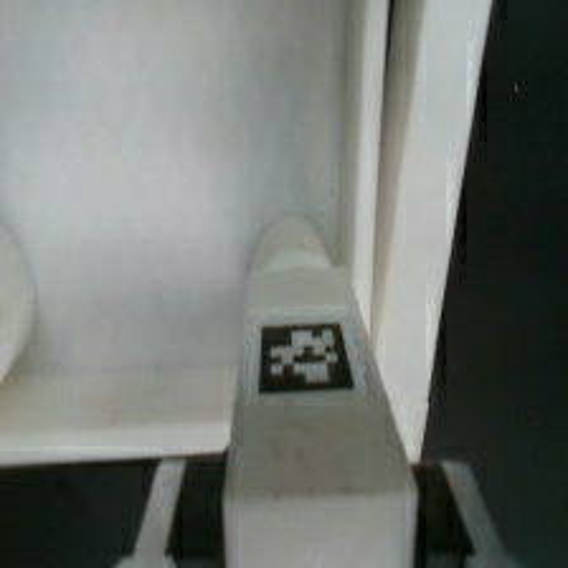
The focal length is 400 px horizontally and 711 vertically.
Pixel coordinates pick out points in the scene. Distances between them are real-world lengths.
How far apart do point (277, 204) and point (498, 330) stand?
0.10 m

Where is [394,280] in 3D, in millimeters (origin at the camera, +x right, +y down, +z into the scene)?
(35, 0, 133)

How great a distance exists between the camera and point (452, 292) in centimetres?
16.8

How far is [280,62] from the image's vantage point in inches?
5.69

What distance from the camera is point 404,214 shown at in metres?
0.13

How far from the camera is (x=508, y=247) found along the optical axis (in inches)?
6.54

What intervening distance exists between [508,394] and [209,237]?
135 mm

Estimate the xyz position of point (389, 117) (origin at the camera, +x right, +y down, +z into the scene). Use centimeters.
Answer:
(3.4, -3.0, 13.3)

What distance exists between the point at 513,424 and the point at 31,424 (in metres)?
0.19

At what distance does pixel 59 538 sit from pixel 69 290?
6.8cm

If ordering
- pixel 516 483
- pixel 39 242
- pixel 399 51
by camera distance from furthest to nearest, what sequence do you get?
pixel 516 483 > pixel 39 242 > pixel 399 51

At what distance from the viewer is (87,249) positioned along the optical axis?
0.15 m

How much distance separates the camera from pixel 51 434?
0.13m

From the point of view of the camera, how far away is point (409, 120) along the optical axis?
125 mm

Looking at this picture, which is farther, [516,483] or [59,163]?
[516,483]

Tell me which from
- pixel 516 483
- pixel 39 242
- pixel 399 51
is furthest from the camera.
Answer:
pixel 516 483

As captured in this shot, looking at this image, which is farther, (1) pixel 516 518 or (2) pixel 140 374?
(1) pixel 516 518

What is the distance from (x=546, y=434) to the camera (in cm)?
18.3

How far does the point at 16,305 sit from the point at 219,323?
0.07 m

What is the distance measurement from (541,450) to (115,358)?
18.8 cm

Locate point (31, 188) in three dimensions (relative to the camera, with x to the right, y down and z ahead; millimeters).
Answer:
(-94, -19, 148)

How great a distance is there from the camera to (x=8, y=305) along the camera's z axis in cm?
14.1
